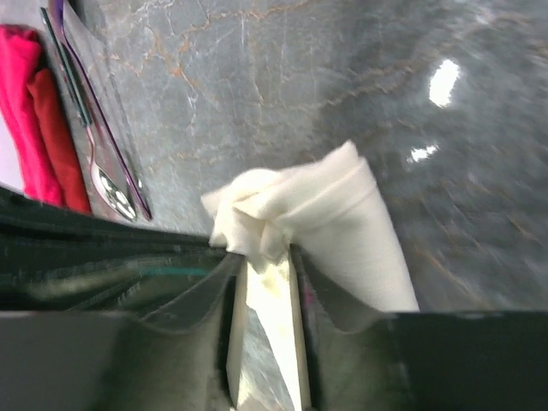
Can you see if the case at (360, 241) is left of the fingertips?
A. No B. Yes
A.
